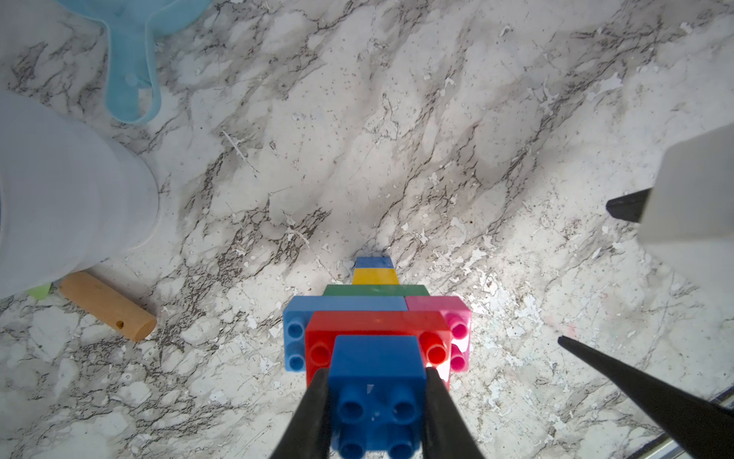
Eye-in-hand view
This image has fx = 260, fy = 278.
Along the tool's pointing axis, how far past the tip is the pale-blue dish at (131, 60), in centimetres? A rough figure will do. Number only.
17

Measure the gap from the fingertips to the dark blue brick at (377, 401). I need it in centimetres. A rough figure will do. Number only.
2

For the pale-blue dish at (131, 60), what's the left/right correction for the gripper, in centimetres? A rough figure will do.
left 18

